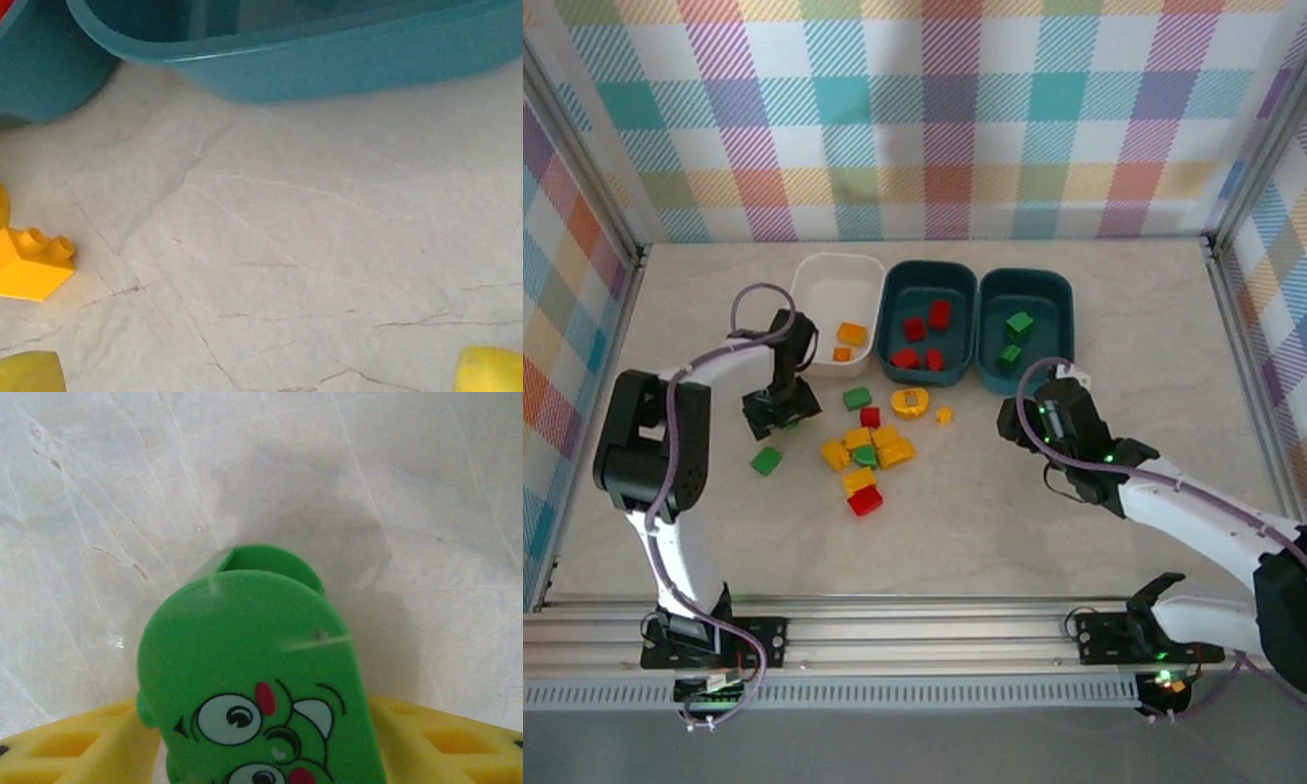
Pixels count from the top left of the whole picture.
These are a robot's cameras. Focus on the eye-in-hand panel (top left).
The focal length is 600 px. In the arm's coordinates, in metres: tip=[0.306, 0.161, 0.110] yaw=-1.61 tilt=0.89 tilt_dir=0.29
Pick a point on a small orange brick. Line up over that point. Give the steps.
Small orange brick: at (21, 262)
Spot straight below the gripper: (380, 382)
Gap right in the image ≈ -0.116 m
Gap up in the image ≈ 0.040 m
Image right, in the arm's axes = (cos(yaw), sin(yaw)) = (cos(-1.61), sin(-1.61)) = (-0.039, -0.999)
Image up, in the arm's axes = (-sin(yaw), cos(yaw)) = (0.999, -0.039)
Move = gap right × image right + gap up × image up = -0.116 × (-0.039, -0.999) + 0.040 × (0.999, -0.039) = (0.044, 0.114) m
Target = tip + move = (0.306, 0.161) + (0.044, 0.114) = (0.350, 0.275) m
Distance to move = √(0.044² + 0.114²) = 0.122 m
Lined up to begin with (within 0.02 m)? 0.122 ≥ 0.02, so no
